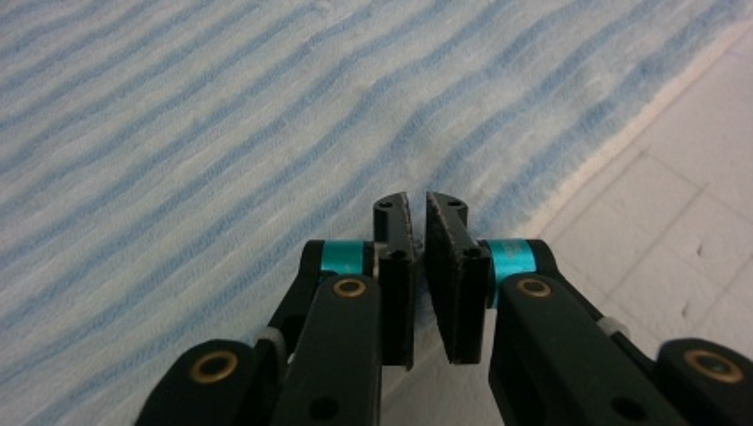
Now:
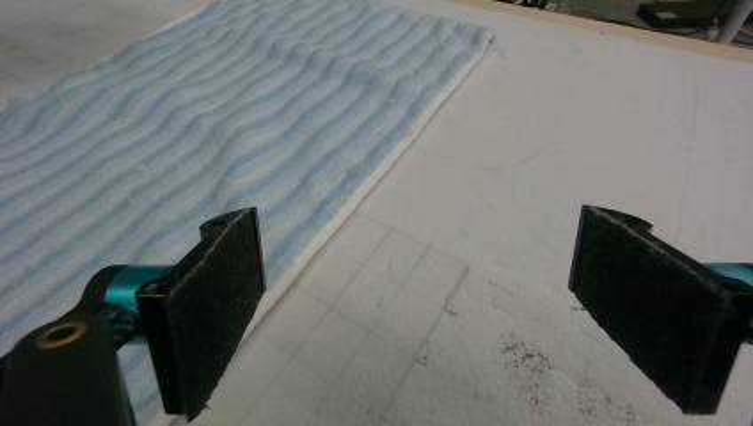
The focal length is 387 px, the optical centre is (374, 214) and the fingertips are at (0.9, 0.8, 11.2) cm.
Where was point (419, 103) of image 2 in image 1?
out of view
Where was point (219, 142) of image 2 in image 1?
out of view
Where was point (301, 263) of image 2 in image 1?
[567, 191]
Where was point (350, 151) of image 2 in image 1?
[643, 28]
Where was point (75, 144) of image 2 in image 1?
out of view
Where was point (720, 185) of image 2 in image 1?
out of view
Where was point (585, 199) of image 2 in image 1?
out of view
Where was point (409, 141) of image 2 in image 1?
[738, 33]
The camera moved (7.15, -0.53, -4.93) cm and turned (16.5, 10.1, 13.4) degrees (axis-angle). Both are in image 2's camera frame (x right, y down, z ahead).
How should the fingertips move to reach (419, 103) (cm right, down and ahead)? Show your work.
In image 1: out of view, so can't triangulate
Depth by eye ≈ 24.9 cm
Right of the camera = (x − centre x) × depth ÷ focal length = (419 − 374) × 24.9 ÷ 387 = 2.9 cm
Down from the camera = (y − centre y) × depth ÷ focal length = (103 − 214) × 24.9 ÷ 387 = -7.1 cm
From the fingertips = (right, down, depth) − fingertips = (2.9, -7.1, 24.9) − (0.9, 0.8, 11.2) = (2.0, -7.9, 13.7) cm
Between the fingers? no
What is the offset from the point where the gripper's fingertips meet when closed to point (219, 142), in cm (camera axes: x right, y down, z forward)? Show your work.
In image 1: out of view, so can't triangulate
Depth by eye ≈ 22.8 cm
Right of the camera = (x − centre x) × depth ÷ focal length = (219 − 374) × 22.8 ÷ 387 = -9.1 cm
Down from the camera = (y − centre y) × depth ÷ focal length = (142 − 214) × 22.8 ÷ 387 = -4.2 cm
From the fingertips = (right, down, depth) − fingertips = (-9.1, -4.2, 22.8) − (0.9, 0.8, 11.2) = (-10.0, -5.0, 11.6) cm
Between the fingers? no
